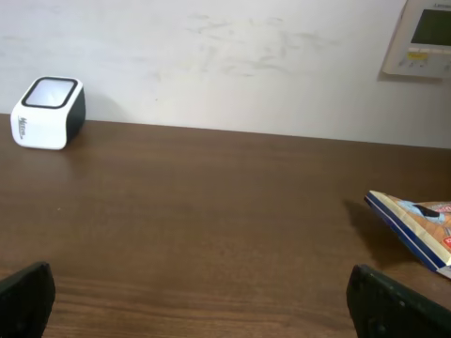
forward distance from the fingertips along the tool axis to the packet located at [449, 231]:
15.8 centimeters
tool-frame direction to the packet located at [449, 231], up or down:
down
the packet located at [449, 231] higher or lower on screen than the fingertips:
higher
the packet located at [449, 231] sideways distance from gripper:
right 22.9 centimeters
